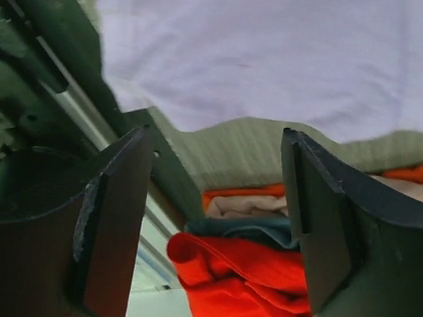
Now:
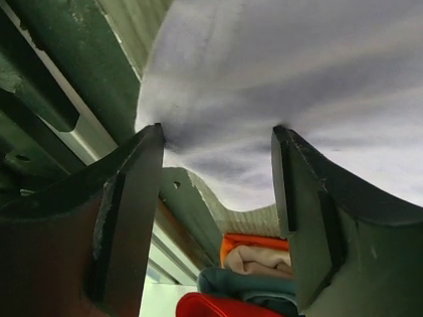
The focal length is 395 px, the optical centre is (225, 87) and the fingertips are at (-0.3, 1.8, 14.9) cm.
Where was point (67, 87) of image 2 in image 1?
[58, 62]
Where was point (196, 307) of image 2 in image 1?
[184, 244]
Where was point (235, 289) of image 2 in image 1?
[217, 232]
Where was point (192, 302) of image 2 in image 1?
[181, 240]
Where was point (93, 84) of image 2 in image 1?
[76, 58]
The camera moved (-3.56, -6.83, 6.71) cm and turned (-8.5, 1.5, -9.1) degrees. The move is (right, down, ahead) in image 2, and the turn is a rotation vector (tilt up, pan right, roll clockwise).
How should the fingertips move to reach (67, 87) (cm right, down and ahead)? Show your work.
Match in image 1: (58, 62)
Lens distortion: small
Without the rotation = (58, 62) rotated by (8.5, -1.5, 9.1) degrees = (52, -26)
Disparity in y = -26 - 87 = -113 px
Pixels from centre = -26 - 87 = -113 px
Depth = (focal length · move down - pixels from centre · move ahead) / disparity = (395 · (-6.83) - (-113) · 6.71) / (-113) = (-2697.85 - (-758.23)) / (-113) = -1939.62 / (-113) = 17.2 cm
Right of the camera = (x - centre x) · depth / focal length = (67 - 225) · 17.2 / 395 = -6.9 cm
Down from the camera = (y - centre y) · depth / focal length = (87 - 87) · 17.2 / 395 = 0.0 cm
From the fingertips = (right, down, depth) - fingertips = (-6.9, 0.0, 17.2) - (-0.3, 1.8, 14.9) = (-6.6, -1.8, 2.3) cm
Is that point where the fingertips would close? no
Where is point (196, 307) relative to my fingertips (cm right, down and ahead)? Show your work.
Match in image 1: (184, 244)
Lens distortion: small
Without the rotation = (184, 244) rotated by (8.5, -1.5, 9.1) degrees = (157, 171)
Disparity in y = 171 - 307 = -136 px
Pixels from centre = 171 - 87 = 84 px
Depth = (focal length · move down - pixels from centre · move ahead) / disparity = (395 · (-6.83) - 84 · 6.71) / (-136) = (-2697.85 - 563.64) / (-136) = -3261.49 / (-136) = 24.0 cm
Right of the camera = (x - centre x) · depth / focal length = (196 - 225) · 24.0 / 395 = -1.8 cm
Down from the camera = (y - centre y) · depth / focal length = (307 - 87) · 24.0 / 395 = 13.4 cm
From the fingertips = (right, down, depth) - fingertips = (-1.8, 13.4, 24.0) - (-0.3, 1.8, 14.9) = (-1.5, 11.6, 9.1) cm
Is that point where the fingertips would close? no
